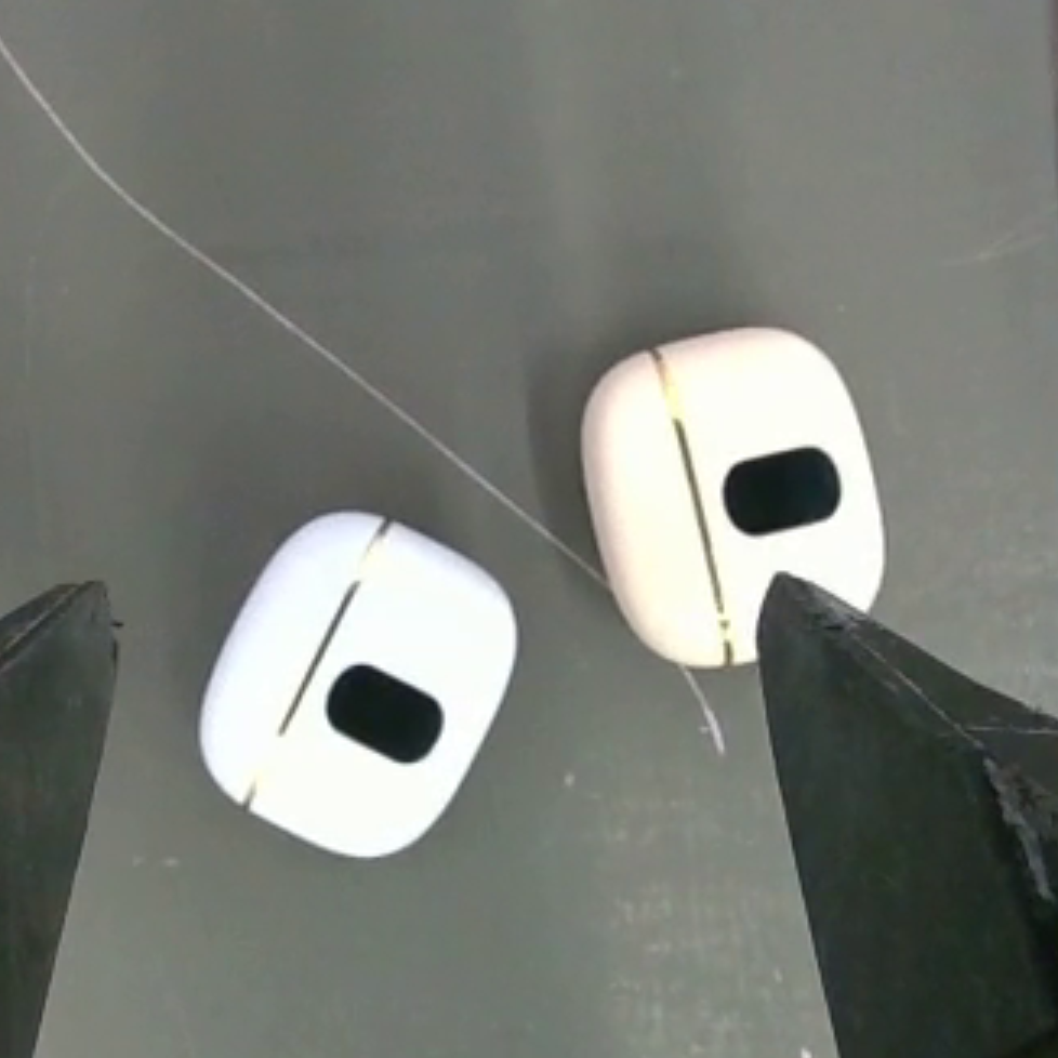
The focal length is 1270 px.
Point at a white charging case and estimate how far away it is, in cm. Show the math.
Position in the image: (725, 449)
Opposite edges: (594, 527), (870, 466)
Size in pixels = √((870 - 594)² + (527 - 466)²) = 283 px
True size ≈ 4.5 cm
Depth = focal length × true size / size in pixels = 1270 × 4.5 / 283 = 20.2 cm
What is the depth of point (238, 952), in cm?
22.7
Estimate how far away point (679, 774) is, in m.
0.223
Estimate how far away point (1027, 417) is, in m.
0.219
